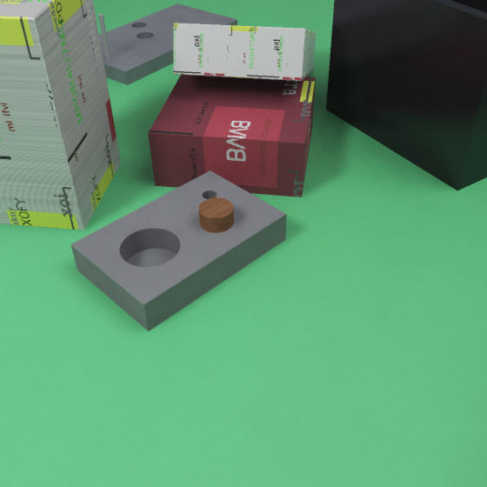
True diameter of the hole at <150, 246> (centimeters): 3.3 centimetres
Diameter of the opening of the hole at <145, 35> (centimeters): 1.7 centimetres
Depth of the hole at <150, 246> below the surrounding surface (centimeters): 1.5 centimetres
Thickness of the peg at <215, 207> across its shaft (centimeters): 2.0 centimetres
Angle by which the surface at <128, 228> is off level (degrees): 0 degrees
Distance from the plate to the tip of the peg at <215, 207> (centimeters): 1.0 centimetres
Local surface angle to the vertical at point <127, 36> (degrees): 90 degrees
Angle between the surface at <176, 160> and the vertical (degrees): 0 degrees
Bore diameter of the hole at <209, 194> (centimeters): 0.9 centimetres
